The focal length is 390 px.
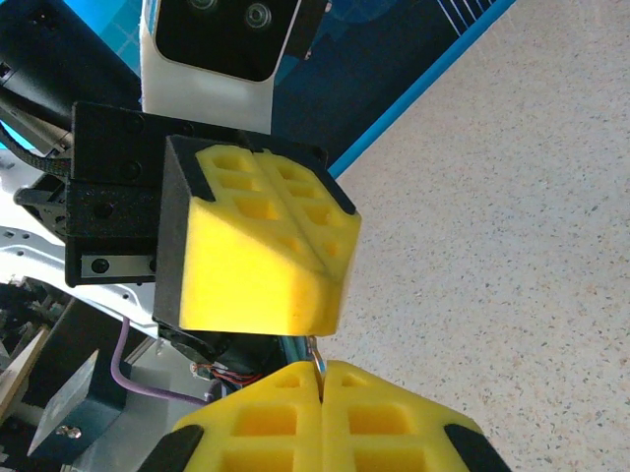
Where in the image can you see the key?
[316, 362]

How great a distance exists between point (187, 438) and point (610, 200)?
1.200 ft

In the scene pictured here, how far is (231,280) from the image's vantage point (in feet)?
0.290

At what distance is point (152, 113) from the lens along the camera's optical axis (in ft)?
0.459

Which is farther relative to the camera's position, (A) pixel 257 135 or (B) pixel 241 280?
(A) pixel 257 135

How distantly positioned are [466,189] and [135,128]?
386 millimetres

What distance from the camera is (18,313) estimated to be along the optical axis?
2.845 meters

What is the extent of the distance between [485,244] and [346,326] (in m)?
0.173

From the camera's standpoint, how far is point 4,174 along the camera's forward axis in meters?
0.271

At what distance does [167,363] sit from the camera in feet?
2.274

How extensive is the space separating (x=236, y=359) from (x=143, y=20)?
15.41 inches

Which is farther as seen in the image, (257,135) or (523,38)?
(523,38)

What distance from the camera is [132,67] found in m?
0.566

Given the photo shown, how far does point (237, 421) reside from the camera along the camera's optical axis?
0.221 ft

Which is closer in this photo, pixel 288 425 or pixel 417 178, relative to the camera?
pixel 288 425

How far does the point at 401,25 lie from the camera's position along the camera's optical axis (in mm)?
671

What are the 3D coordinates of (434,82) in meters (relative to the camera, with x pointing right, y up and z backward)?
(0.198, 0.264, -0.641)

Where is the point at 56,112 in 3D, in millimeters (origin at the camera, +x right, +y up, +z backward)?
(-117, 57, -172)
